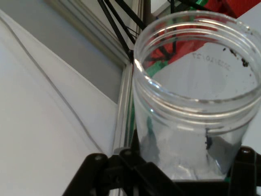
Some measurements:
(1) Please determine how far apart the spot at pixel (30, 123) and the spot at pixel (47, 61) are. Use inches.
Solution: 9.6 in.
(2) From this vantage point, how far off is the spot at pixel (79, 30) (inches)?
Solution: 41.7 in.
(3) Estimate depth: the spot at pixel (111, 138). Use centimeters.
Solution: 84.3 cm.
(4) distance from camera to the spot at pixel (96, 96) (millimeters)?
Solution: 919 mm.
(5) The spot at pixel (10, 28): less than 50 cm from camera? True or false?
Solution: False.
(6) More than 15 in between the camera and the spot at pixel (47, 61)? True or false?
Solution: True.
